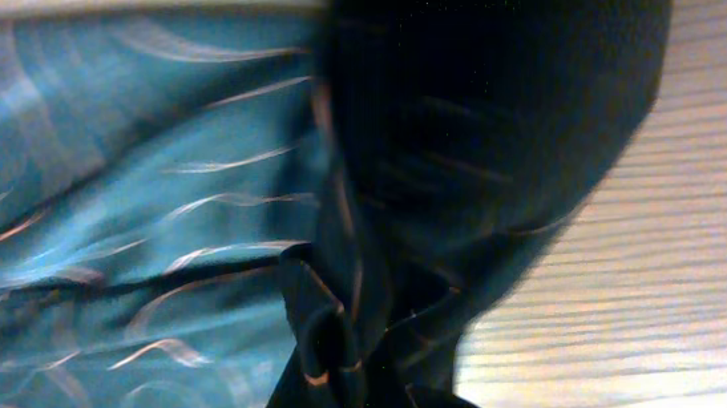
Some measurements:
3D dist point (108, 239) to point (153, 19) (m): 0.074
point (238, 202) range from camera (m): 0.135
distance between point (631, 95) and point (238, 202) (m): 0.117
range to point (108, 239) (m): 0.138
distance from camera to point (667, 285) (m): 0.150
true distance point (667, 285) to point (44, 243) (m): 0.210
